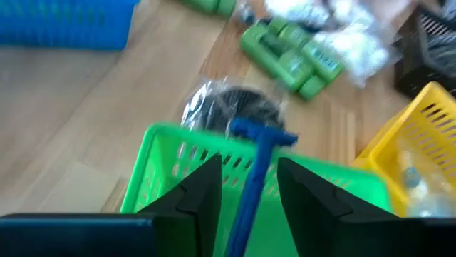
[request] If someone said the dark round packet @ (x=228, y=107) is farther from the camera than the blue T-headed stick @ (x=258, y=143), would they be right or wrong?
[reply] right
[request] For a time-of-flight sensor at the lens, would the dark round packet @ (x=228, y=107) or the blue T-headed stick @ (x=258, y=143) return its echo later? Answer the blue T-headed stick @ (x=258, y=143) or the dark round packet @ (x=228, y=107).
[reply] the dark round packet
